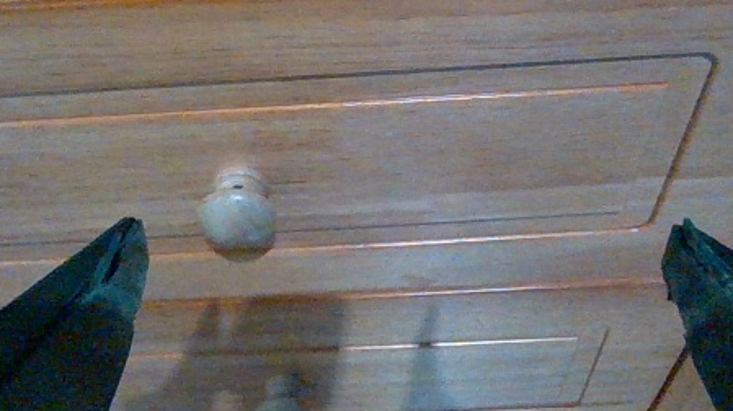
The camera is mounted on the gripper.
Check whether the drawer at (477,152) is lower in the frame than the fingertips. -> no
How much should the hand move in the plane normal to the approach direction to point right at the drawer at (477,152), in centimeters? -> right: 3.2 centimeters, then down: 4.2 centimeters
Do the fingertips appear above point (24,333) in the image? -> yes
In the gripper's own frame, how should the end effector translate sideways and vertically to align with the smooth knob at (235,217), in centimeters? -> left: 4.2 centimeters, then down: 5.7 centimeters
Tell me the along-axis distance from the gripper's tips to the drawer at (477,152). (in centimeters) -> 9.0 centimeters
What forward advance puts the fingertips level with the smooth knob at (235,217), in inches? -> 3.0 inches
